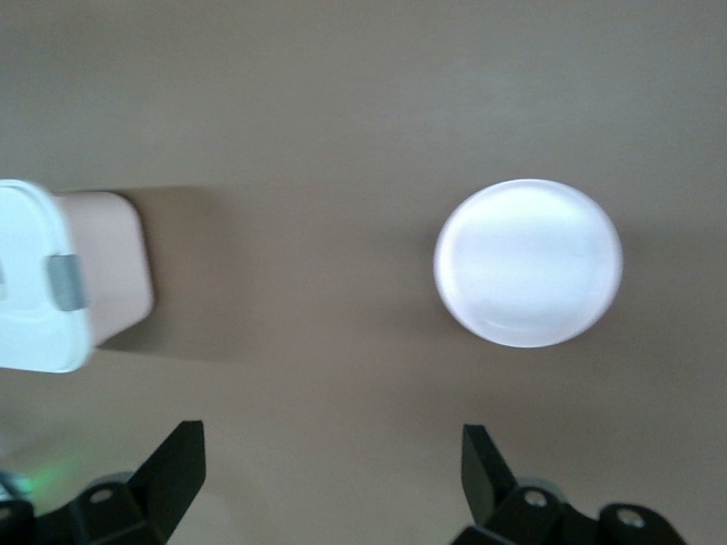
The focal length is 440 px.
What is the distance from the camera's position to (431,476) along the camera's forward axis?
580mm

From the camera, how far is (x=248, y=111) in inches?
21.47

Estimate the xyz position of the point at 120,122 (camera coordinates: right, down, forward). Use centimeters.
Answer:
(-34.3, -21.3, 60.9)

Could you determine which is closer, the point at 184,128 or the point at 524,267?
the point at 524,267

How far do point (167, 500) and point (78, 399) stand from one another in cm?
81.2

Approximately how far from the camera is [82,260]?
1.723ft

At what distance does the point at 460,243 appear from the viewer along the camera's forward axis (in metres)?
0.491

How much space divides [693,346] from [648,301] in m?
0.065

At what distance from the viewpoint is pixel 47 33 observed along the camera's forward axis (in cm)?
61.5

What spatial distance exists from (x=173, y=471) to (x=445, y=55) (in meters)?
0.463

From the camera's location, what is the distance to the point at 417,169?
0.497 meters

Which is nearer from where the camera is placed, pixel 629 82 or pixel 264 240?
pixel 629 82

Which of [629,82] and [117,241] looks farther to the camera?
[117,241]

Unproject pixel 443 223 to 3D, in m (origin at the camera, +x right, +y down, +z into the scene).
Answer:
(0.088, -0.058, 0.501)

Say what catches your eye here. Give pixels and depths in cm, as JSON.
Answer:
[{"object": "pink plate", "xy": [527, 262], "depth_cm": 47.6}]

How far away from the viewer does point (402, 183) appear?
506mm

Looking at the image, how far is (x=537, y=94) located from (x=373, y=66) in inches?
7.03

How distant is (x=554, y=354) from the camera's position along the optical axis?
0.494m
